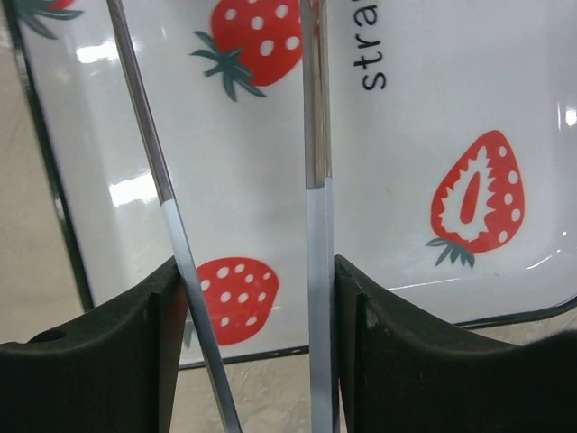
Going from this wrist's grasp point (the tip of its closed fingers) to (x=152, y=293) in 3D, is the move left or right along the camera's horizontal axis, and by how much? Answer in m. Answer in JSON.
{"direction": "left", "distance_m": 0.024}

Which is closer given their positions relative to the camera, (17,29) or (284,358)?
(17,29)

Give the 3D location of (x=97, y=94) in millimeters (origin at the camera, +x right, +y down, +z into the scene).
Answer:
(-95, -61, 187)

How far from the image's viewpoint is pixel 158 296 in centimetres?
10.0

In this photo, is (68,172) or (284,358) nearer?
(68,172)

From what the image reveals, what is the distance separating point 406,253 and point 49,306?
19.7 cm

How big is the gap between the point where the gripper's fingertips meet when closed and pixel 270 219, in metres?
0.053

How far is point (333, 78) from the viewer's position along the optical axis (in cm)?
18.9

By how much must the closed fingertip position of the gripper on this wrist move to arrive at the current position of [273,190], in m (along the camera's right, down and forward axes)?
(0.004, -0.031, 0.048)

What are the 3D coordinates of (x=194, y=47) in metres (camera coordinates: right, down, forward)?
(-0.045, -0.081, 0.185)

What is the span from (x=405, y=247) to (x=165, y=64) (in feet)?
0.492

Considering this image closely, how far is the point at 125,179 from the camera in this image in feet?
0.637

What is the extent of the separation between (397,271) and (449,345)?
5.51 inches

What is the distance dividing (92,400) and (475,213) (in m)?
0.190

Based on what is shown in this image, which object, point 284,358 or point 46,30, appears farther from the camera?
point 284,358

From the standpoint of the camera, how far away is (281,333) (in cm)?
20.5

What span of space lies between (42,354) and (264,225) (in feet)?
0.501

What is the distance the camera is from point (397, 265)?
0.204 m

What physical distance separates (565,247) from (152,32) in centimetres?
23.0

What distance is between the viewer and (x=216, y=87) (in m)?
0.188

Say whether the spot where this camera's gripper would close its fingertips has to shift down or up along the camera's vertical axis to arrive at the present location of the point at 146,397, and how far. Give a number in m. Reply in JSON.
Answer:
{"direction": "down", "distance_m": 0.025}

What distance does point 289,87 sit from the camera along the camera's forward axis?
0.620 ft

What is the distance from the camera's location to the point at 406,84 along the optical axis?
19.0cm

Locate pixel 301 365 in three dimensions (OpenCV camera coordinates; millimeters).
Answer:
(7, 84, 218)

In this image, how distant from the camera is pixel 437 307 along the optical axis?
207 millimetres
